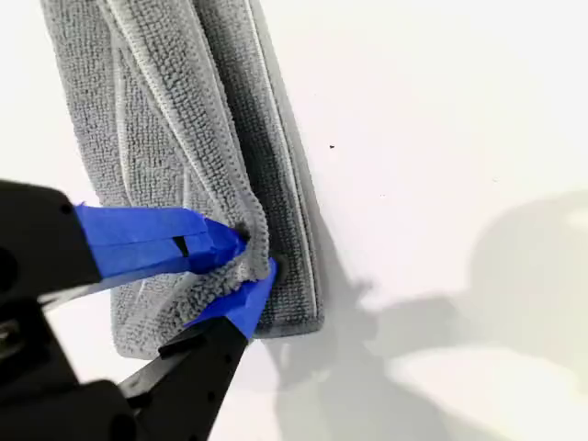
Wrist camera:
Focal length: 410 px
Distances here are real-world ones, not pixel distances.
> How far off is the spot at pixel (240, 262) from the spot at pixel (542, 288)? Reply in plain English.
It's about 88 millimeters.
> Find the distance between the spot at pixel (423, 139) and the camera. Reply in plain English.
Roughly 126 millimeters from the viewpoint.
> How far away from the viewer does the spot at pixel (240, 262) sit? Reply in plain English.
Depth: 132 millimeters.
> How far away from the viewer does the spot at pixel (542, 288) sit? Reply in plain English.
Close to 116 millimeters.
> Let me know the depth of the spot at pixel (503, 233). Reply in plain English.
119 millimeters or so.
